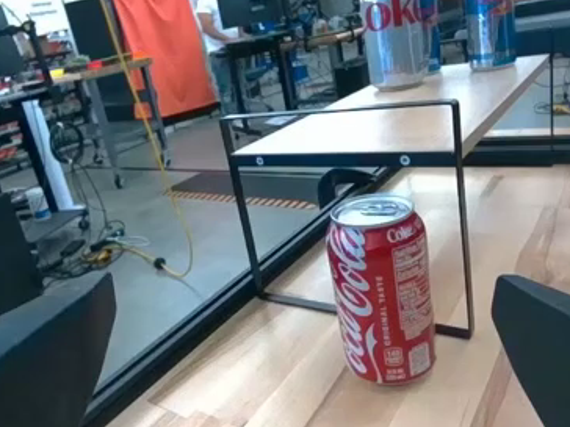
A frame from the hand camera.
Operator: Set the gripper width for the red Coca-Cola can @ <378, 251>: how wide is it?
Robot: Roughly 6.0 cm.
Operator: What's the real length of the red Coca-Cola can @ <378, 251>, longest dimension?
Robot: I'd put the red Coca-Cola can @ <378, 251> at 12.7 cm.
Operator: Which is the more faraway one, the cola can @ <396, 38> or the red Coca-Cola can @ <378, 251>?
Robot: The cola can is the more distant one.
